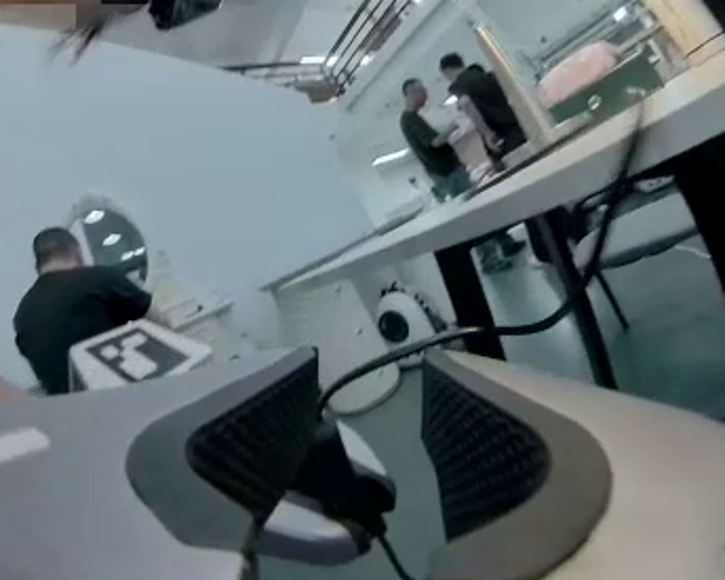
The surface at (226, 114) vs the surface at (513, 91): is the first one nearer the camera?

No.

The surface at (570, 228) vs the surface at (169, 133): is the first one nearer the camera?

No.

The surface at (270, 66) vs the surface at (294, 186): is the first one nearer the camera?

No.

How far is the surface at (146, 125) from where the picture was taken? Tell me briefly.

1.55 m, roughly.

